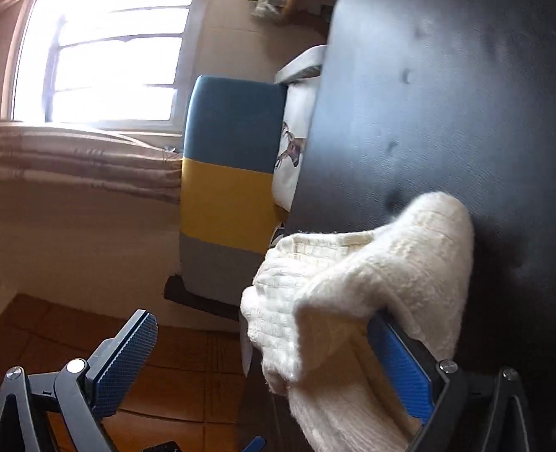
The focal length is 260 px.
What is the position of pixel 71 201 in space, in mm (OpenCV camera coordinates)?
(-1283, -164, 1235)

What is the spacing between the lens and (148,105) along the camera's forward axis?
1207 mm

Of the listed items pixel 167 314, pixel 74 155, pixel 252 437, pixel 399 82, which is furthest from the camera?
pixel 167 314

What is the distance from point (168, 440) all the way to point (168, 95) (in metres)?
1.92

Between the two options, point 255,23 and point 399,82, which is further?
point 255,23

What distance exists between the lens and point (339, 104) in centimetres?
37.9

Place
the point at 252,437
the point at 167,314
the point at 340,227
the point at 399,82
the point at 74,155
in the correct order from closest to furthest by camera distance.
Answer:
1. the point at 399,82
2. the point at 340,227
3. the point at 252,437
4. the point at 74,155
5. the point at 167,314

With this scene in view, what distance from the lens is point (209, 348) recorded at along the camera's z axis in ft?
5.49

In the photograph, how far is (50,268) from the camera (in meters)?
1.39

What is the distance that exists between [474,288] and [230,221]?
3.575 ft

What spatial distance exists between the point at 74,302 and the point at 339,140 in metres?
2.22

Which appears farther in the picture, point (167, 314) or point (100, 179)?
point (167, 314)

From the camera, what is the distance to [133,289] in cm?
157.2

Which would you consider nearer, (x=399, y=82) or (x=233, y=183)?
(x=399, y=82)

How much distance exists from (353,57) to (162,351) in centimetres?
190.1

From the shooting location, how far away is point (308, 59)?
1.877 ft

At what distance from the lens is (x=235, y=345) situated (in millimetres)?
1758

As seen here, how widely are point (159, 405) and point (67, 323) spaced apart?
104.0 cm

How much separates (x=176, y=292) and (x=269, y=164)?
0.97 m

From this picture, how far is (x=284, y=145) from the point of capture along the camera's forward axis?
88.5cm

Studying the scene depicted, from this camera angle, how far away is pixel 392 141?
244 millimetres

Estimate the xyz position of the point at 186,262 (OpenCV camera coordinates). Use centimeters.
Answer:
(-49.1, 19.7, 132.4)

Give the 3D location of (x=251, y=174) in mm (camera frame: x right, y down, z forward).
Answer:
(-109, -218, 1070)
